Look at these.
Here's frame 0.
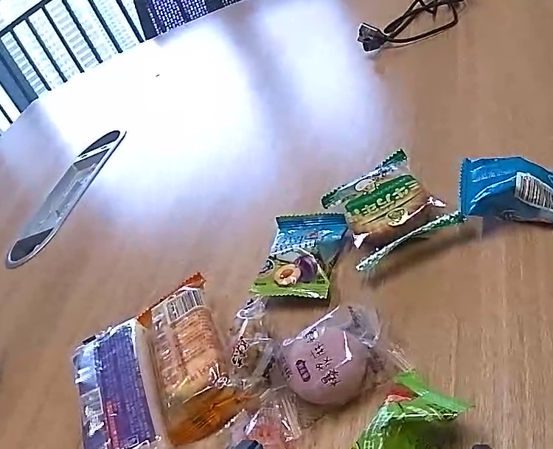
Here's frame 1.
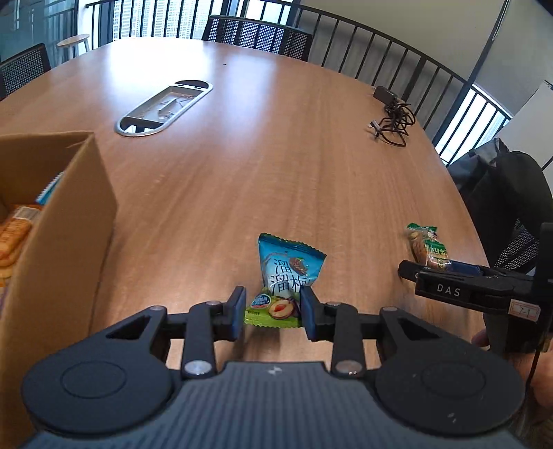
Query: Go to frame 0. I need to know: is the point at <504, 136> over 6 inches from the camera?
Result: yes
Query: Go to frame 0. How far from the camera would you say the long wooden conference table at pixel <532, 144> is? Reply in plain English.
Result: Close to 13.1 inches.
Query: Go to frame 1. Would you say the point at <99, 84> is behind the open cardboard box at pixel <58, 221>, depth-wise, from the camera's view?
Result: yes
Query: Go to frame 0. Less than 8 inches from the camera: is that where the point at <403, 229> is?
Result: no
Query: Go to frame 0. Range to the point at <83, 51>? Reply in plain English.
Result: About 85.2 inches.
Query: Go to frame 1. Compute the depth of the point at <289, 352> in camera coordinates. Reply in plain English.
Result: I'd say 7.1 inches.
